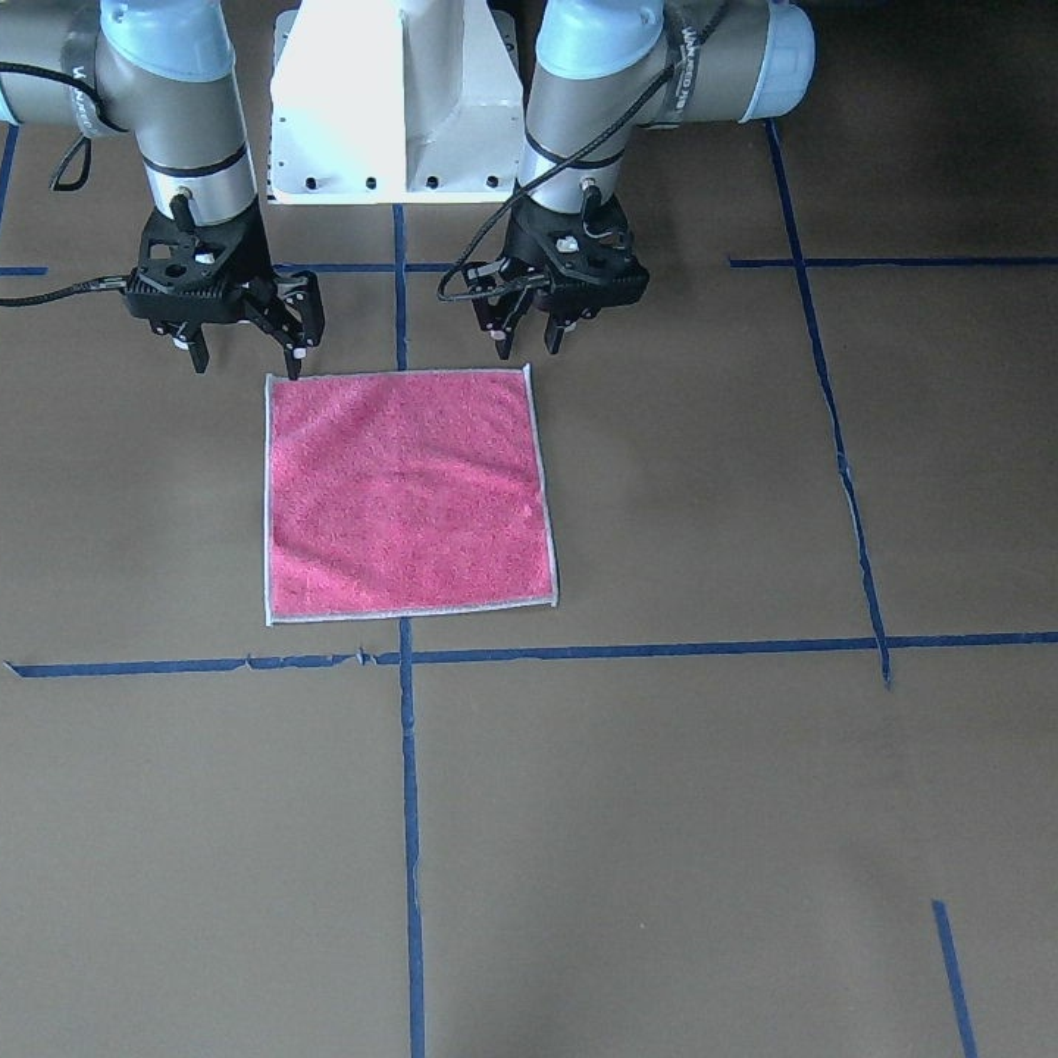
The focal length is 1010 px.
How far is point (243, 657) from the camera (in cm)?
82.9
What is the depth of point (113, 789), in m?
0.78
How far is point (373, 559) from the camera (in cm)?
86.8
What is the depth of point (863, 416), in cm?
95.5
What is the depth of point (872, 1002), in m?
0.74
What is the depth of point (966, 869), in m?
0.78
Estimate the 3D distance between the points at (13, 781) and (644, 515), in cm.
55.7
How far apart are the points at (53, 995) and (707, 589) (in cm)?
59.4
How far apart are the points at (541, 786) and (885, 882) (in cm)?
27.2
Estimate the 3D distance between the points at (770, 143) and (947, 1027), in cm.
84.6
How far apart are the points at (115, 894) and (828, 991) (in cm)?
53.1
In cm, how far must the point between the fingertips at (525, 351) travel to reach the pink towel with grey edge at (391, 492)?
18.0
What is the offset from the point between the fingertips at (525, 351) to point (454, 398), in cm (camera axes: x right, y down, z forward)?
-6.4, 4.2, 0.5
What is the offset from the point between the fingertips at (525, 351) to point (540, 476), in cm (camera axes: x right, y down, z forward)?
1.2, 11.5, -1.7
